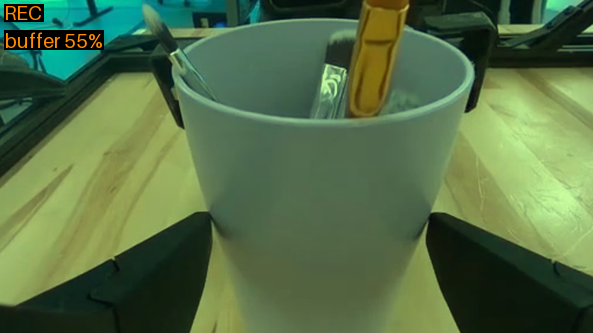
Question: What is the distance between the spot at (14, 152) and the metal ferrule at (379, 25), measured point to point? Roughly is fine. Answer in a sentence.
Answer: The vector from the spot at (14, 152) to the metal ferrule at (379, 25) has a length of 32 cm.

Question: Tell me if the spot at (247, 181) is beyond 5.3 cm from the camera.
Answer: yes

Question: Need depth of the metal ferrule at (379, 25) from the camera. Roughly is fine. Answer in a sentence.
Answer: In camera coordinates, the metal ferrule at (379, 25) has a depth of 8 cm.

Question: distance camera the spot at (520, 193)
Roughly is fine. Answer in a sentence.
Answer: The spot at (520, 193) appears at a camera distance of 26 cm.

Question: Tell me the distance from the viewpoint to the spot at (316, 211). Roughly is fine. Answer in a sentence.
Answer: By my estimate, the spot at (316, 211) is 9 cm from the camera.

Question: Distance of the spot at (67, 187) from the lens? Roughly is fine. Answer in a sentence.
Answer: The z-distance from the camera to the spot at (67, 187) is 27 cm.

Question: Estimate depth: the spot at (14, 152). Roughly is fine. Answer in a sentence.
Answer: The spot at (14, 152) appears at a camera distance of 30 cm.

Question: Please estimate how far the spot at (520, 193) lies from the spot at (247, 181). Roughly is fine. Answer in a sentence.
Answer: Measured point to point, the spot at (520, 193) and the spot at (247, 181) are 24 cm apart.

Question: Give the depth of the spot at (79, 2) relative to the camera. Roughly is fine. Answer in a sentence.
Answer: Seen from the camera, the spot at (79, 2) lies at a depth of 387 cm.

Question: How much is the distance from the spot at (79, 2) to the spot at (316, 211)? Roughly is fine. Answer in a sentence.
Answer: The segment joining the spot at (79, 2) and the spot at (316, 211) has a length of 473 cm.

